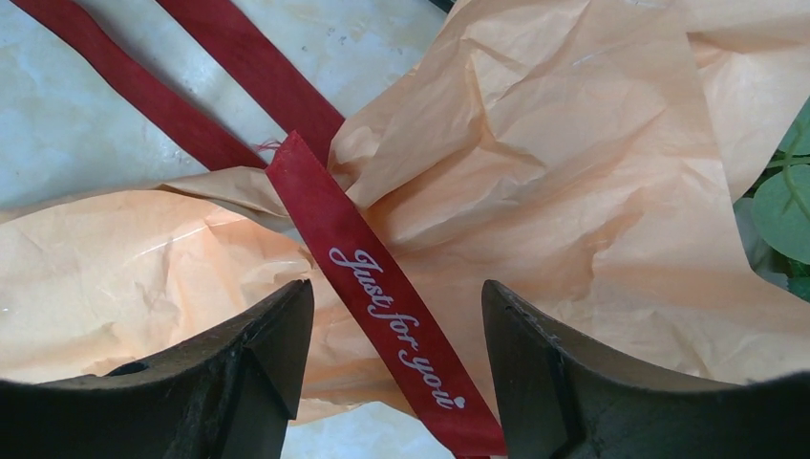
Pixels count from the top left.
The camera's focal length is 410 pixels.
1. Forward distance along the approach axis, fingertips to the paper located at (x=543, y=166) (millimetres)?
21 millimetres
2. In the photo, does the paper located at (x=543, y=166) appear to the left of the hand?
no
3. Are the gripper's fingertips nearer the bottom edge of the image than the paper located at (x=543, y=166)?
yes
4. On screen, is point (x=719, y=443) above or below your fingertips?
below
